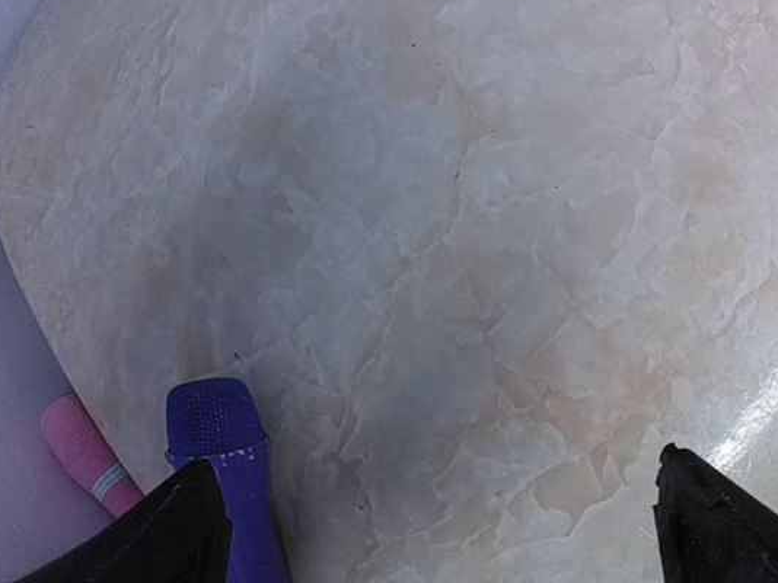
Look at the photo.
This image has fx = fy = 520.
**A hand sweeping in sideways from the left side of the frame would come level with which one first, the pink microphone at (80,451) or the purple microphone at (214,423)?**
the pink microphone

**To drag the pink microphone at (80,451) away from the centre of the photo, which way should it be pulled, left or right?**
left

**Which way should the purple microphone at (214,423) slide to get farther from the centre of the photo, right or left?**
left

